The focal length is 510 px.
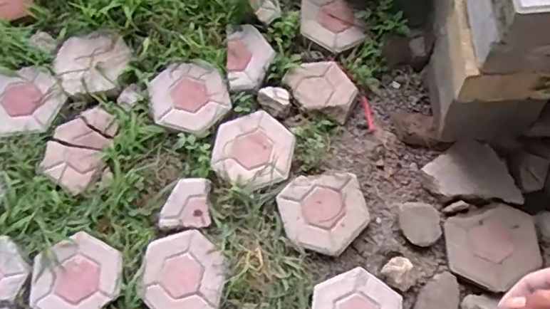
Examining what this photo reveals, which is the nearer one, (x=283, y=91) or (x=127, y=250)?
(x=127, y=250)

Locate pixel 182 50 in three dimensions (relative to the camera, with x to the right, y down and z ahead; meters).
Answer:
(-0.245, -0.273, 1.342)

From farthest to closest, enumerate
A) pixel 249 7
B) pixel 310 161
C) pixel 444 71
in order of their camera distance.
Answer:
pixel 249 7 → pixel 310 161 → pixel 444 71

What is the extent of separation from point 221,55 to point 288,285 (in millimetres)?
620

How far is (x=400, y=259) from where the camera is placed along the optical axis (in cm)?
116.5

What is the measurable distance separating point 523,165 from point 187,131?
2.704 ft

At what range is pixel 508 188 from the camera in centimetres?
120.6

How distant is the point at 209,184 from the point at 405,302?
537 mm

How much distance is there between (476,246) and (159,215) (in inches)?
29.41

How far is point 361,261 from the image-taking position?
120.2 cm

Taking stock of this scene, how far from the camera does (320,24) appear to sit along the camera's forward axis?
1.402 metres

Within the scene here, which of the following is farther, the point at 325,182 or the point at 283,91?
the point at 283,91

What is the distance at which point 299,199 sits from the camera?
47.54 inches

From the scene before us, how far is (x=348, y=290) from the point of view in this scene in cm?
114.5

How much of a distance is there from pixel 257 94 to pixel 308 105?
0.445ft

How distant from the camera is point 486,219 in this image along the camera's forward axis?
117.4cm

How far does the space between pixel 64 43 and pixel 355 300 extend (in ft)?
3.331

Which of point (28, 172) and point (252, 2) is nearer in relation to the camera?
point (28, 172)

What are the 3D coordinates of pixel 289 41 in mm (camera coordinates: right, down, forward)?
(40, -309, 1396)

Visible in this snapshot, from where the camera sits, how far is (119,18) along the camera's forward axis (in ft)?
4.453

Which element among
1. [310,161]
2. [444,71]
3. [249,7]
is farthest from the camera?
[249,7]

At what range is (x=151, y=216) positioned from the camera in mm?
1258

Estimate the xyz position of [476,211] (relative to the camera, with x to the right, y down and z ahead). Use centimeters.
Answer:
(47.4, 13.5, 119.7)
